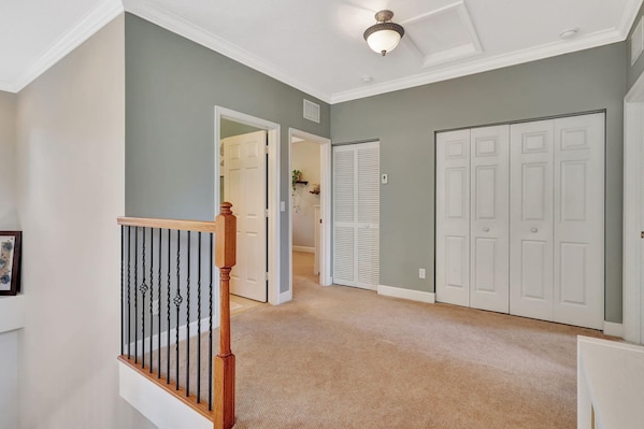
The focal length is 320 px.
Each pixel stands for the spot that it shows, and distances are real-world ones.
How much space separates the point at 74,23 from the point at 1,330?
135 inches

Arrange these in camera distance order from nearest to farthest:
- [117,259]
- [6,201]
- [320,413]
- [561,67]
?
[320,413] < [117,259] < [561,67] < [6,201]

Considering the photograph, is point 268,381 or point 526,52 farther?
point 526,52

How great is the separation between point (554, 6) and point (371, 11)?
1.37m

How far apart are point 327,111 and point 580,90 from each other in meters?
2.68

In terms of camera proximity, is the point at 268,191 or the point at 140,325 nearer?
the point at 140,325

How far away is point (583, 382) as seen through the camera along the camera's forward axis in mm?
799

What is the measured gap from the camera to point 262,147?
11.8 feet

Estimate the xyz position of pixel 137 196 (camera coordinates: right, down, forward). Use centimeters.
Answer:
(-136, -14, 230)

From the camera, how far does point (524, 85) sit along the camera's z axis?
3160 mm

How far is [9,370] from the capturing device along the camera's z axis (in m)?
3.77

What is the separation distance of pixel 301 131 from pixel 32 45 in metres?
2.70

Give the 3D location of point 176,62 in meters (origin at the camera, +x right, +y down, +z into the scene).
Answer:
(-1.19, -1.24, 2.55)

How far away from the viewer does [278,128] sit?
11.6ft

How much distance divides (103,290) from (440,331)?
2776 mm

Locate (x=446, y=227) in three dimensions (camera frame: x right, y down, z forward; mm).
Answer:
(1405, 143, 3630)

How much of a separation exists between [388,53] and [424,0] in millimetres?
821

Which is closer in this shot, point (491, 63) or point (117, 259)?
point (117, 259)

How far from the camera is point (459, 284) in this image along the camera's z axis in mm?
3567

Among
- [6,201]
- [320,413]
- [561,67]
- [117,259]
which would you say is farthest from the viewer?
[6,201]

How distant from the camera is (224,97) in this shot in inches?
115

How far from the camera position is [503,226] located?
3318 millimetres

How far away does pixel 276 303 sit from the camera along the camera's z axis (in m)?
3.54
